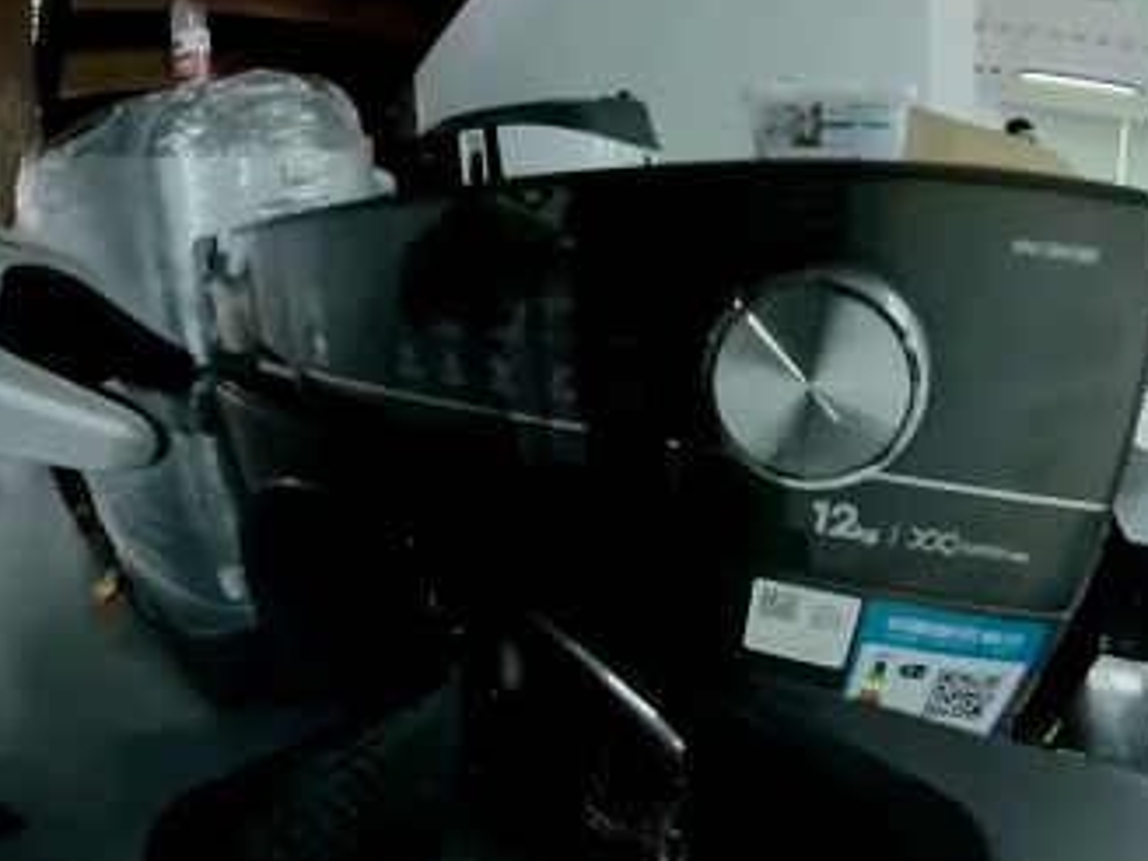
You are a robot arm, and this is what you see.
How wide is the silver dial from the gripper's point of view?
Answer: Measured across, the silver dial comes to 6.3cm.
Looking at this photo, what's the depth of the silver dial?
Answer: As far as I can tell, the silver dial is 14.2cm from the camera.
